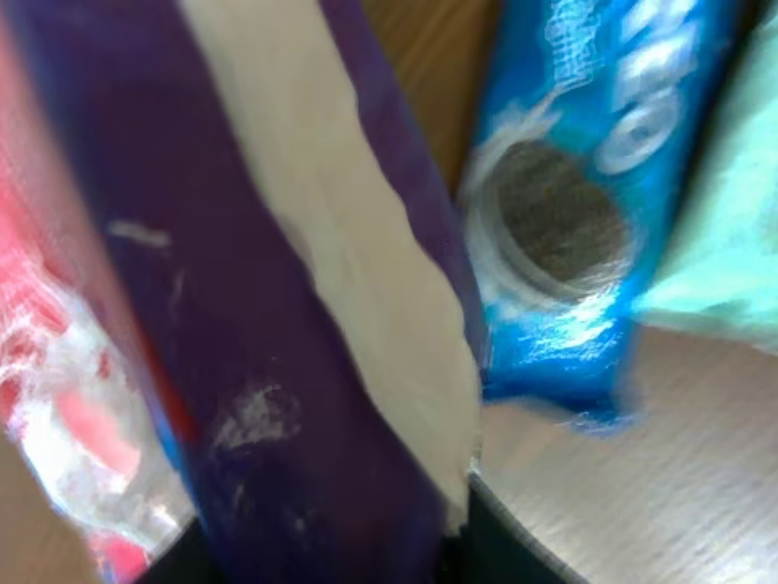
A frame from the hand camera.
If the blue packet located at column 605, row 64 were picked up and set down at the pale green packet located at column 756, row 274, it would have traveled across the image to the right.
Toward the pale green packet located at column 756, row 274, the blue packet located at column 605, row 64 must move in the image in this vertical direction: down.
